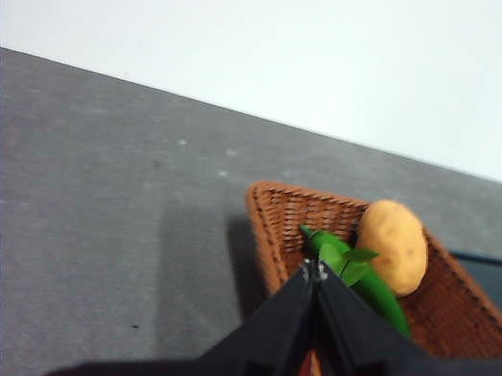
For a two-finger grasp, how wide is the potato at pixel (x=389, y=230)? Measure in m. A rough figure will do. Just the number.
0.08
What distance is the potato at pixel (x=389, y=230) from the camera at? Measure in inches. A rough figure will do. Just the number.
15
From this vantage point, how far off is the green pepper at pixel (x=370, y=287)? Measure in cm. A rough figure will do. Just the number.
36
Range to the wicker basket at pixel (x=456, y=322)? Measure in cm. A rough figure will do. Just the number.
36
